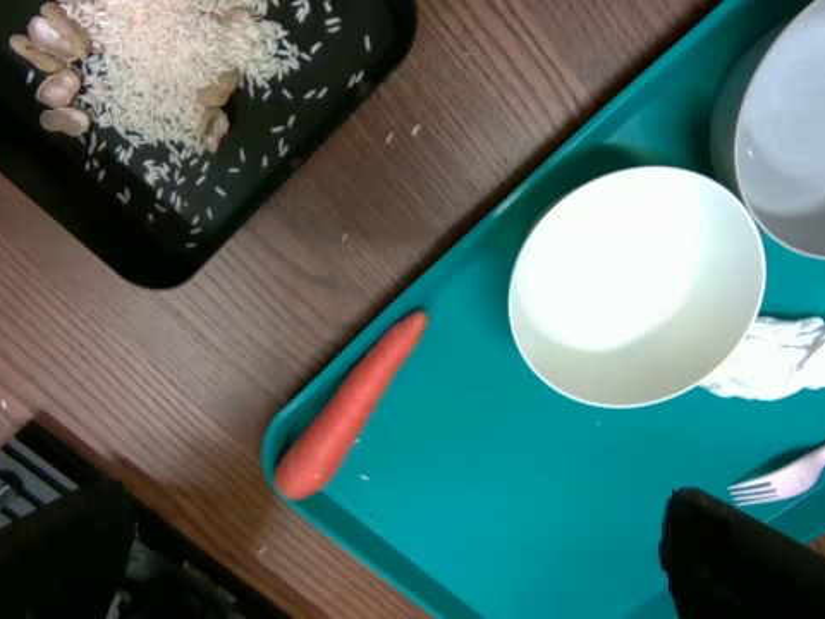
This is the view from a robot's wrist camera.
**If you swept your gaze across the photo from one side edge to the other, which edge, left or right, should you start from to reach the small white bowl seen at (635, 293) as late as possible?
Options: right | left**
left

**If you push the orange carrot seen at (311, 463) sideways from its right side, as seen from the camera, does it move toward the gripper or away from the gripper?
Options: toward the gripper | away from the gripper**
away from the gripper

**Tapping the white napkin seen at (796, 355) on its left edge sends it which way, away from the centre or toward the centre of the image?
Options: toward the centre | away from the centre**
away from the centre

